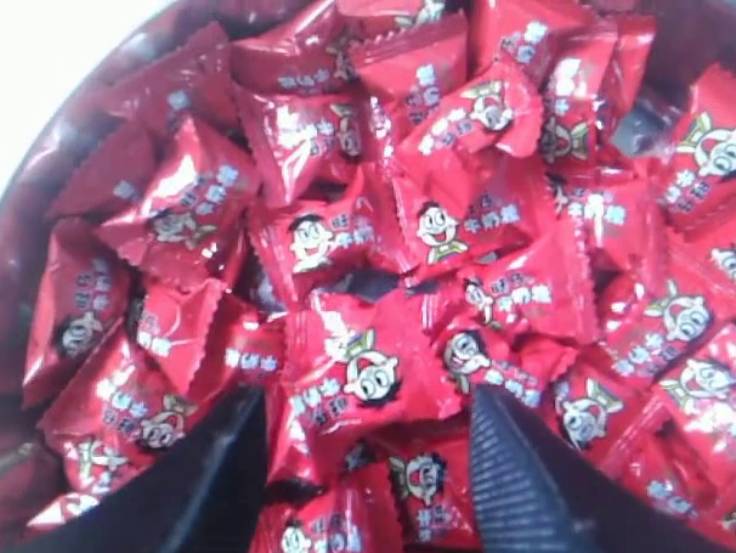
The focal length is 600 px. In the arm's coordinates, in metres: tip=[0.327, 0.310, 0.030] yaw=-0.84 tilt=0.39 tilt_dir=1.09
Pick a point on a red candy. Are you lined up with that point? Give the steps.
Red candy: at (84, 288)
Spot straight below the gripper: (380, 404)
Error right in the image ≈ -0.073 m
Error up in the image ≈ 0.025 m
Image right, in the arm's axes = (cos(yaw), sin(yaw)) = (cos(-0.84), sin(-0.84)) = (0.667, -0.745)
Image up, in the arm's axes = (-sin(yaw), cos(yaw)) = (0.745, 0.667)
Move = error right × image right + error up × image up = -0.073 × (0.667, -0.745) + 0.025 × (0.745, 0.667) = (-0.030, 0.071) m
Target = tip + move = (0.327, 0.310) + (-0.030, 0.071) = (0.297, 0.381) m
Distance to move = √((-0.030)² + 0.071²) = 0.077 m
Lined up (within 0.02 m)? 0.077 ≥ 0.02, so no
